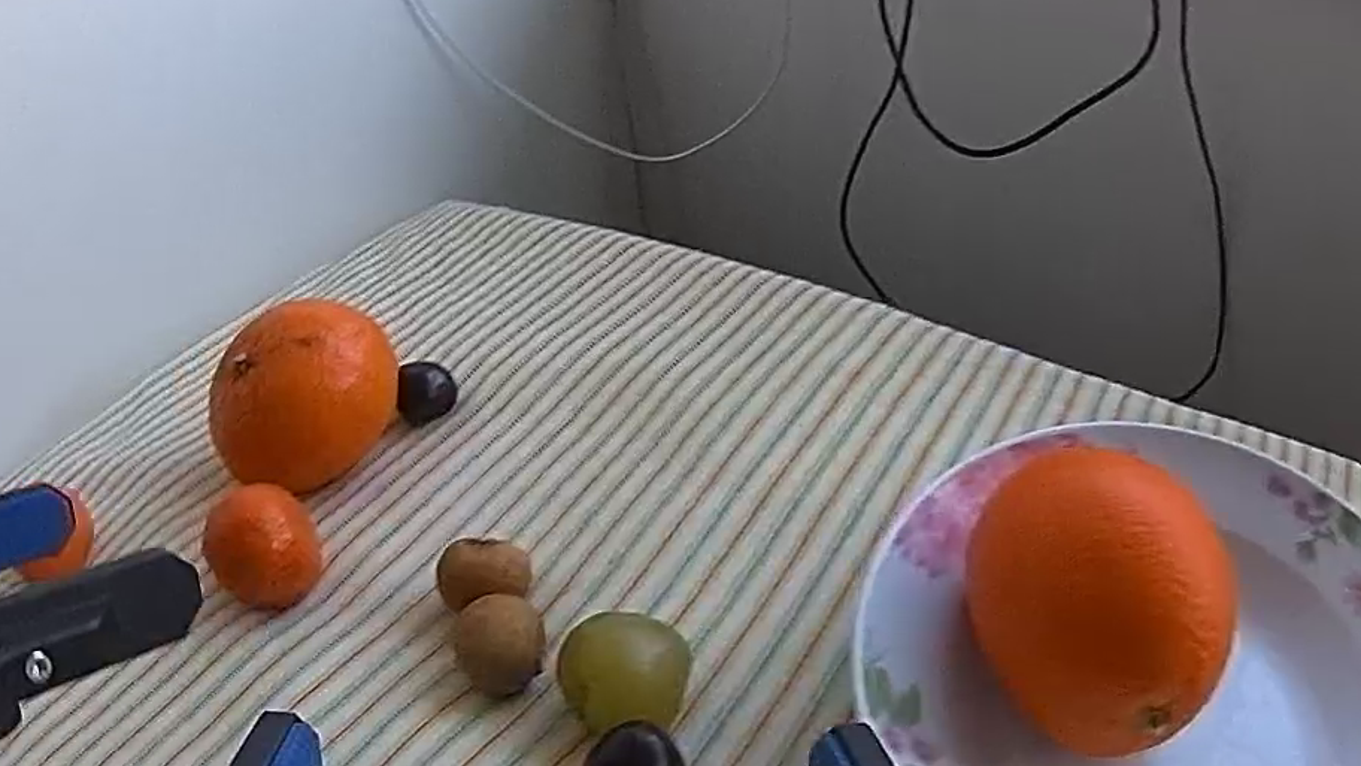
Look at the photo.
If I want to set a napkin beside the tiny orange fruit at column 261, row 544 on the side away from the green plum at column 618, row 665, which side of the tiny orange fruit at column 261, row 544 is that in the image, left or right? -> Left.
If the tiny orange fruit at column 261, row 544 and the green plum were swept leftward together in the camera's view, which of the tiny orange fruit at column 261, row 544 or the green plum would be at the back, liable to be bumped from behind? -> The green plum.
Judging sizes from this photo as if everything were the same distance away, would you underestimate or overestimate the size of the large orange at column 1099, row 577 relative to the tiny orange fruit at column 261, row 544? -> Overestimate.
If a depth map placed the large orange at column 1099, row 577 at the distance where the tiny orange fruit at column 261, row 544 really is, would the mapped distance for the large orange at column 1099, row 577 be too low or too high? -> Too high.
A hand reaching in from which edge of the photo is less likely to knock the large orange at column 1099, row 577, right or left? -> Left.
